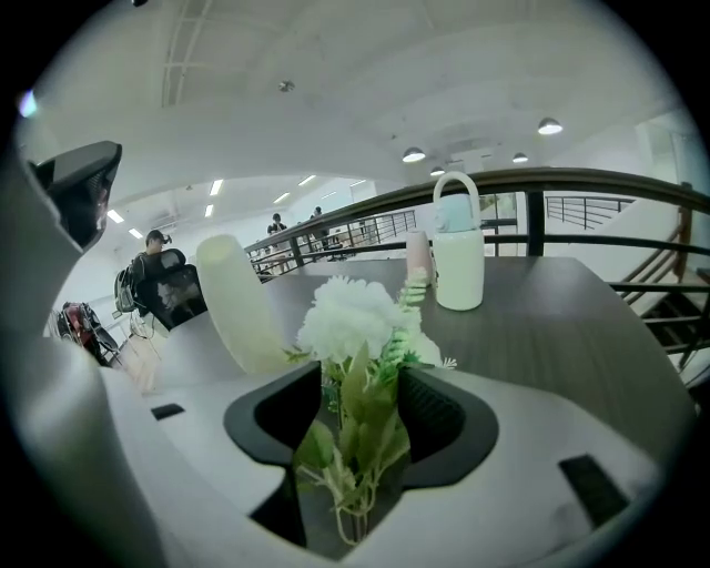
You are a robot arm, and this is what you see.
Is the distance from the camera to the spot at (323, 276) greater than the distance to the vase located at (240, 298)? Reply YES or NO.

YES

